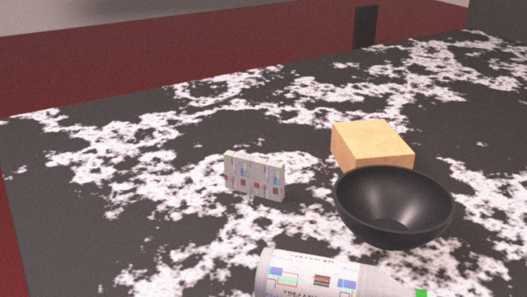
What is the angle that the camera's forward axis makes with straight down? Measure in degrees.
61

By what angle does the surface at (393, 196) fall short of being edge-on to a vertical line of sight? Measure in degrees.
40

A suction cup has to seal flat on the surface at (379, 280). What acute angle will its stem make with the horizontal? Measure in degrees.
61

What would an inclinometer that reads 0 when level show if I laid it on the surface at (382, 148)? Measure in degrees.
0

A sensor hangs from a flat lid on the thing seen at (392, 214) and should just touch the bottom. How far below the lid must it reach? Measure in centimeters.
7

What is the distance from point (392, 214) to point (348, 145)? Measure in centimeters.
16

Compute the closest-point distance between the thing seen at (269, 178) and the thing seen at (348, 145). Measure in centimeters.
13

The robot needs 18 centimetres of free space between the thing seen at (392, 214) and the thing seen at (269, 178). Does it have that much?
No.

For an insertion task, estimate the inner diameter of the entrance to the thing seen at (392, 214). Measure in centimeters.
17

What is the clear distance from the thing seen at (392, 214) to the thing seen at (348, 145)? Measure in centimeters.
4

